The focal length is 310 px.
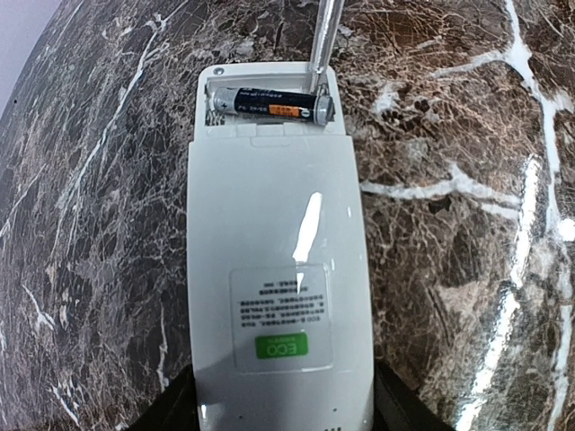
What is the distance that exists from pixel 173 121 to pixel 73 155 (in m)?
0.104

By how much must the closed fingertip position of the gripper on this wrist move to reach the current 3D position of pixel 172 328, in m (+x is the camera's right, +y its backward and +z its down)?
(-0.052, -0.037, -0.003)

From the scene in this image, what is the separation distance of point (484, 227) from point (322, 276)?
0.060 metres

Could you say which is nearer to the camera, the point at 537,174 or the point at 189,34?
the point at 537,174

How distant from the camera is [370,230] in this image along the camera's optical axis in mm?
106

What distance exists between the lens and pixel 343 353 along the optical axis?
0.082m

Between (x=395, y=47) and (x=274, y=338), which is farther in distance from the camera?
(x=395, y=47)

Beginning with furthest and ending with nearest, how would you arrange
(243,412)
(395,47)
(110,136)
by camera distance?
(110,136)
(395,47)
(243,412)

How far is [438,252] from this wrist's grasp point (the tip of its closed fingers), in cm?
6.7

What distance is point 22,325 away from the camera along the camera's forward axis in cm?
19.0

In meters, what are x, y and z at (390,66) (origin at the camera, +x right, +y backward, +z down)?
(0.046, -0.114, -0.063)

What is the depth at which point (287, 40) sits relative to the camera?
0.136 metres

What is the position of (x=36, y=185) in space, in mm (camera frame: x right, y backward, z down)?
(-213, -211, -27)

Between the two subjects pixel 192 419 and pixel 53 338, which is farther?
pixel 53 338

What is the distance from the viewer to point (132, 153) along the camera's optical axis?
16.1cm

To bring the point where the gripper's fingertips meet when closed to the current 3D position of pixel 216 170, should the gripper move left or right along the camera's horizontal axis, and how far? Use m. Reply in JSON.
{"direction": "left", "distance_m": 0.022}

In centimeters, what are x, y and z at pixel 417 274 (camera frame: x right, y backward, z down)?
(4.7, -9.7, 2.0)

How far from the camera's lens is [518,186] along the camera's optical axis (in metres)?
0.087

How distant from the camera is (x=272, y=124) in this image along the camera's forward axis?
103mm

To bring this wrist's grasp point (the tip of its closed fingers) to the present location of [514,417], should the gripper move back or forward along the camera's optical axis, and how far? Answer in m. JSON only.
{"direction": "back", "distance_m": 0.021}

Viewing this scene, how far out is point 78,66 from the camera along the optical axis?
22.4cm

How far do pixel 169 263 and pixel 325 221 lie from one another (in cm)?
8.2

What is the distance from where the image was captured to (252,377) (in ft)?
0.264

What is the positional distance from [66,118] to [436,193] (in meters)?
0.271

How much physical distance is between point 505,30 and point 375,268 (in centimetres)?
12.4

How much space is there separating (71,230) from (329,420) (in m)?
0.189

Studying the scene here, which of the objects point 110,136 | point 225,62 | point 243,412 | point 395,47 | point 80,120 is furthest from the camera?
point 80,120
